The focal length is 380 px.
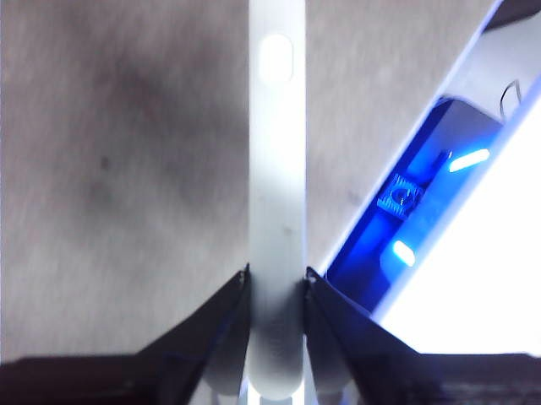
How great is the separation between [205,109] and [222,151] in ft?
0.092

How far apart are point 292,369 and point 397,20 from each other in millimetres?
210

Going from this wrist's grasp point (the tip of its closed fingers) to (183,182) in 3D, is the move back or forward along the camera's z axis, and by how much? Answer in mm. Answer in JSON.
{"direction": "forward", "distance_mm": 109}

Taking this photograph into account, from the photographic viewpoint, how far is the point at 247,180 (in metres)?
0.240

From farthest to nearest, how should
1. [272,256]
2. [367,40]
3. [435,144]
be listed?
[435,144] → [367,40] → [272,256]

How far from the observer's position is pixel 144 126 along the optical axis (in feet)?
0.792

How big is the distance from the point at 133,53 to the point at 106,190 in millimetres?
87

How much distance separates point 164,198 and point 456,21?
20.9 cm

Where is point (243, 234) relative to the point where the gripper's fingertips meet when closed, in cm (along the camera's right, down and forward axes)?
(-2.1, -0.7, 10.9)

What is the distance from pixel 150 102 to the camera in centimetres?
24.0

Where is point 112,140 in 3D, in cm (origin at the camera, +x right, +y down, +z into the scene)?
(-10.4, -4.0, 24.3)

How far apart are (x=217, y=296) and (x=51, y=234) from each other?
189 millimetres

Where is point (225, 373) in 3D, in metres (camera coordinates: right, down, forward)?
(-0.013, 0.041, 0.094)

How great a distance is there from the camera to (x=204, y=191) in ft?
0.793

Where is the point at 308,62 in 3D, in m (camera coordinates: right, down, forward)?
(0.019, -0.087, 0.236)

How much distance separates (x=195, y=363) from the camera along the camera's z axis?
72 mm

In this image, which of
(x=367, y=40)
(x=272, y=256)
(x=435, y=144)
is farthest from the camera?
(x=435, y=144)

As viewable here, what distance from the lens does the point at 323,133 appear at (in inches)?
9.33

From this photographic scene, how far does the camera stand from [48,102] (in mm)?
243

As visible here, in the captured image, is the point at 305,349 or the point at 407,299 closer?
the point at 305,349

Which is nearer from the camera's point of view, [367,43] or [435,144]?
[367,43]

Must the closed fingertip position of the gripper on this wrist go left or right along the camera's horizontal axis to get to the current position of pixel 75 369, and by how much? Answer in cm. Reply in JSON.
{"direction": "left", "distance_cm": 2.9}

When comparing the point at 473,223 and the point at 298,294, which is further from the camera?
the point at 473,223

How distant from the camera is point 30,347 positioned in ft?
0.821

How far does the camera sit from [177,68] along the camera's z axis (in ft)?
0.784

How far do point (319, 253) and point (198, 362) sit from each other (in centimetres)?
17.1

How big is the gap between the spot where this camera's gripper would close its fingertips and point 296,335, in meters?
0.022
